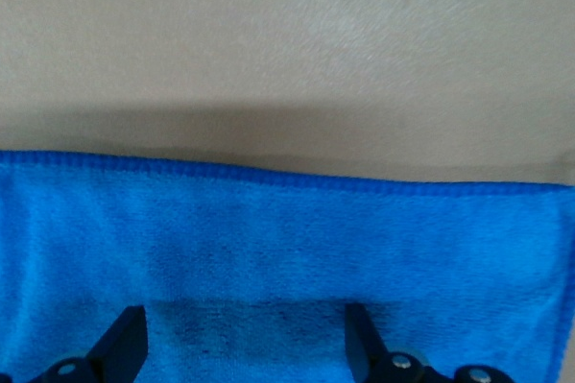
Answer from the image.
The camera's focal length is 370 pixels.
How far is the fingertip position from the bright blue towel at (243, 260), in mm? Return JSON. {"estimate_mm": 33}
